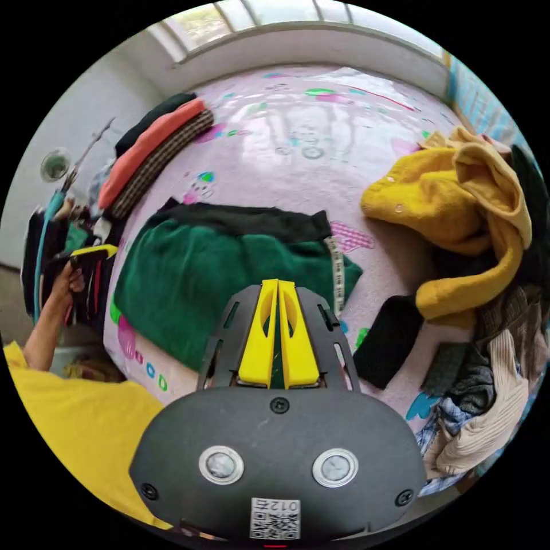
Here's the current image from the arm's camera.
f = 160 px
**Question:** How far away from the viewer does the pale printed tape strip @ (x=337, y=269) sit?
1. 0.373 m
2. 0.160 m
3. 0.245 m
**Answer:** 3. 0.245 m

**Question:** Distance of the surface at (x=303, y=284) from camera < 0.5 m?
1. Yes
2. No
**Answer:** 1. Yes

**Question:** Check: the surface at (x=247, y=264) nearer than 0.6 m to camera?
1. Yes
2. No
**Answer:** 1. Yes

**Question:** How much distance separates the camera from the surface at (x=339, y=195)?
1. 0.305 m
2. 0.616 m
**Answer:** 1. 0.305 m

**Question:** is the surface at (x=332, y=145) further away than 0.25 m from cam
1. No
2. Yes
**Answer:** 2. Yes

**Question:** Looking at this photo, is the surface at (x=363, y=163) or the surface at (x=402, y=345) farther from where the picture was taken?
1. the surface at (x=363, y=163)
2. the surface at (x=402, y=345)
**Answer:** 1. the surface at (x=363, y=163)

